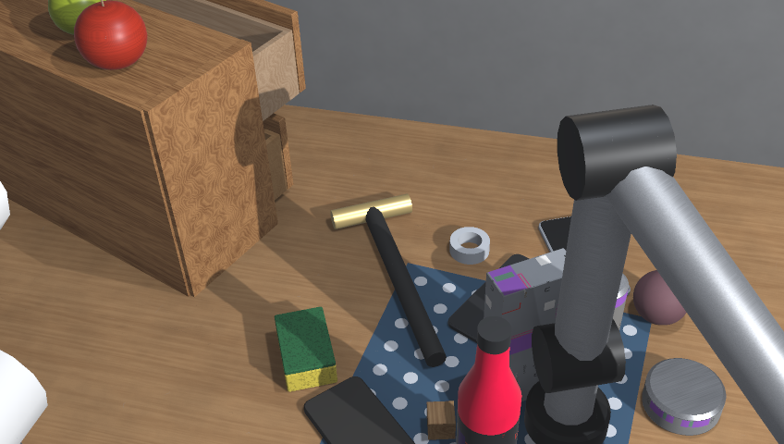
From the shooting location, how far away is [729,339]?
0.690 metres

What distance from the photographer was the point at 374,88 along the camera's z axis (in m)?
1.446

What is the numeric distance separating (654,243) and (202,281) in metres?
0.634

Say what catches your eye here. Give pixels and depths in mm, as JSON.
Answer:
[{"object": "can", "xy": [683, 396], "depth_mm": 972}, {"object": "block", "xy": [441, 420], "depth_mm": 964}]

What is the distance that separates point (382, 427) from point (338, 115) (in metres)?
0.609

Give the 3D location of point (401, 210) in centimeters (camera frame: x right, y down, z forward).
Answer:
(1.3, -1.6, 124.1)

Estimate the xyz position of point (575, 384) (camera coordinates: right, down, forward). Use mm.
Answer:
(181, 160, 887)

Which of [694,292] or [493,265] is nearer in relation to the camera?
[694,292]

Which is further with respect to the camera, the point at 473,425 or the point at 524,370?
the point at 524,370

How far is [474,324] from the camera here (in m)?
1.092

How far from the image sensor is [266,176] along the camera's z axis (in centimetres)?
118.6

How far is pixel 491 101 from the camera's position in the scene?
1406 mm

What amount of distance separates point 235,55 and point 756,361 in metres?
0.655

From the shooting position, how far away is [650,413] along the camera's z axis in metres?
0.986

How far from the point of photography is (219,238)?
45.23 inches

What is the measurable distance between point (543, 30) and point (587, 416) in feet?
1.968

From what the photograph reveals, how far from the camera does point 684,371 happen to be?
997mm

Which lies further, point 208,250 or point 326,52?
point 326,52
